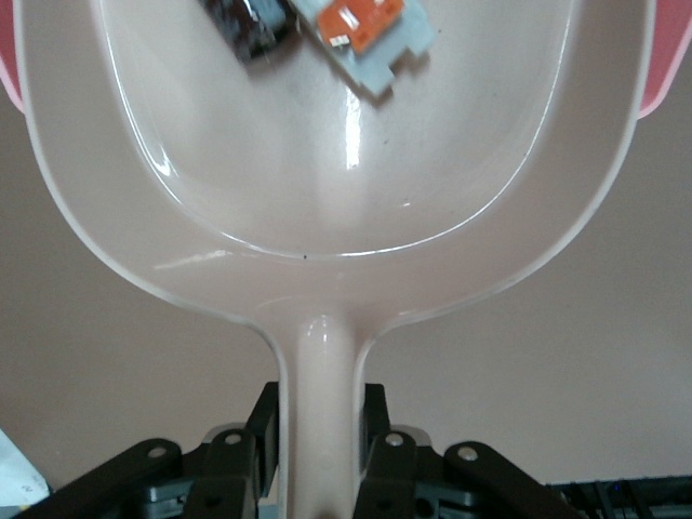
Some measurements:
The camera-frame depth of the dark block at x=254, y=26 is 160 millimetres.
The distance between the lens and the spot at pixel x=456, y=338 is 441 millimetres.
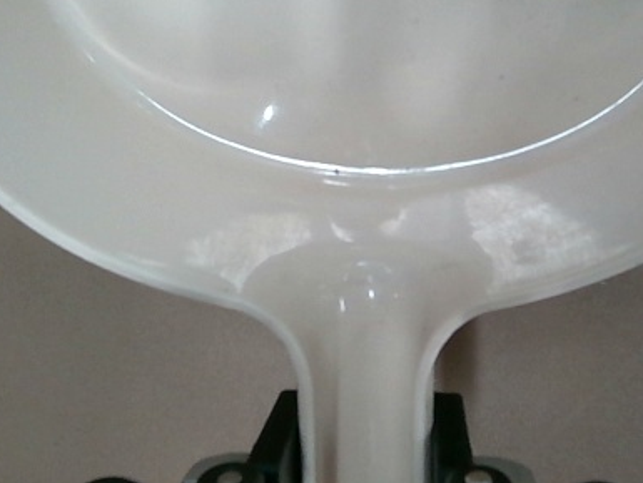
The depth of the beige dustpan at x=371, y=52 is 177 millimetres.
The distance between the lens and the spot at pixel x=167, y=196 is 167 millimetres.
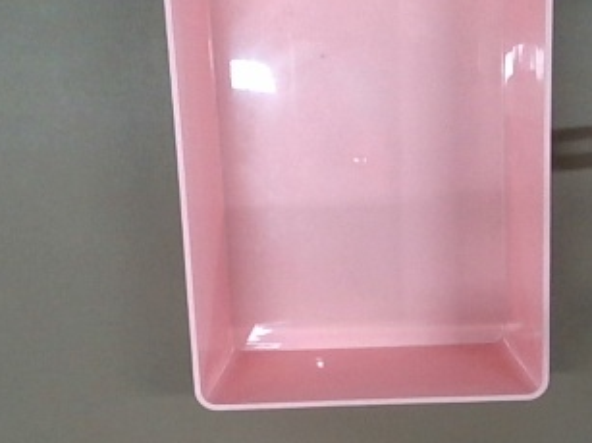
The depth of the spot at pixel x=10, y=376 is 616 millimetres.
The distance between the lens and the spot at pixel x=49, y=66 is 582 millimetres.
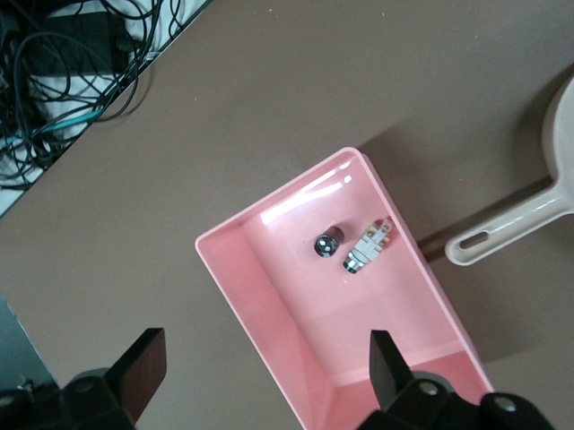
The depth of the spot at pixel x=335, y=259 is 493 millimetres.
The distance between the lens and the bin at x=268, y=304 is 509 millimetres.
